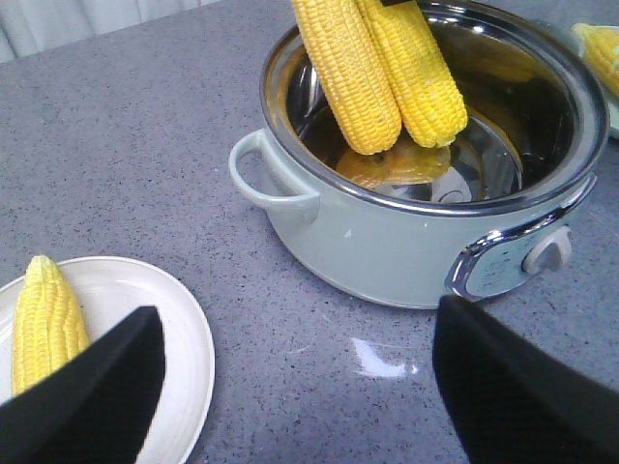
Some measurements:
**Question:** To reach the corn cob near (x=50, y=335) in this image, which way should the pot near (x=469, y=234) go vertically?
**Answer:** Down

**Question:** The gripper should line up with the corn cob near (x=50, y=335); which way should it move sideways?
**Answer:** Left

**Question:** Going by the photo, to move the white plate near (x=110, y=285) to where the pot near (x=469, y=234) is, would you go right or left?
**Answer:** Right

